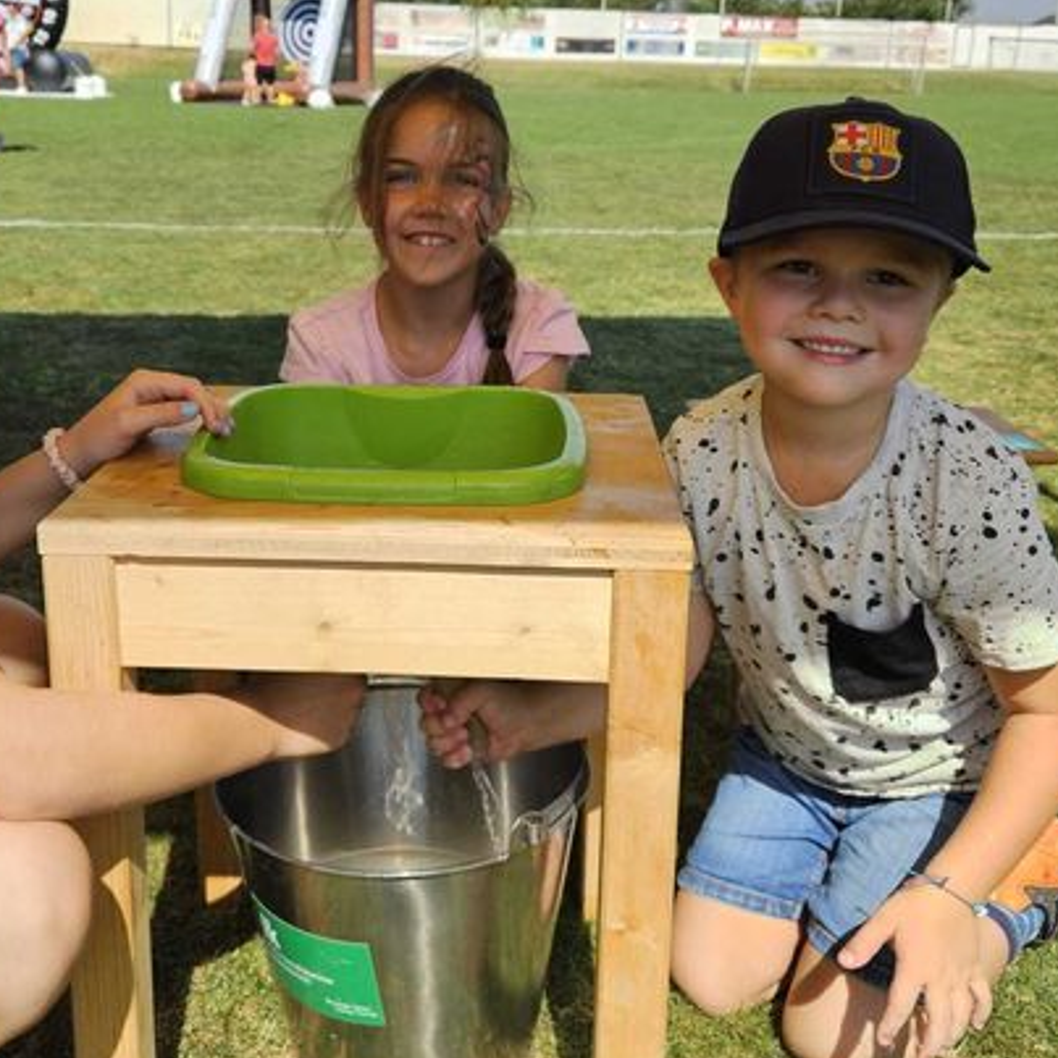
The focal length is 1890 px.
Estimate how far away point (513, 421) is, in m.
1.532
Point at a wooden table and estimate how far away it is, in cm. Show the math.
Location: (368, 623)
Edge pixels: (53, 678), (676, 741)
Size in the image = √((676 − 53)² + (741 − 678)²) = 626 px
Actual size ≈ 41.5 cm
Depth = focal length × actual size ÷ size in the image = 1890 × 41.5 ÷ 626 = 125.3 cm
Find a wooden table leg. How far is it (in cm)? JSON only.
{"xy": [114, 914], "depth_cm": 134.7}
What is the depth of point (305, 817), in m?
1.631
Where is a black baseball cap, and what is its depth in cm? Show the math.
Location: (851, 179)
Edge pixels: (736, 171), (967, 187)
Size in the image = √((967 − 736)² + (187 − 171)²) = 232 px
Actual size ≈ 17.0 cm
Depth = focal length × actual size ÷ size in the image = 1890 × 17.0 ÷ 232 = 138.5 cm
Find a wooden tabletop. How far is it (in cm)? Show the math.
Location: (395, 536)
Edge pixels: (38, 531), (678, 510)
Size in the image = √((678 − 38)² + (531 − 510)²) = 640 px
Actual size ≈ 42.1 cm
Depth = focal length × actual size ÷ size in the image = 1890 × 42.1 ÷ 640 = 124.3 cm
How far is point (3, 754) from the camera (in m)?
1.198
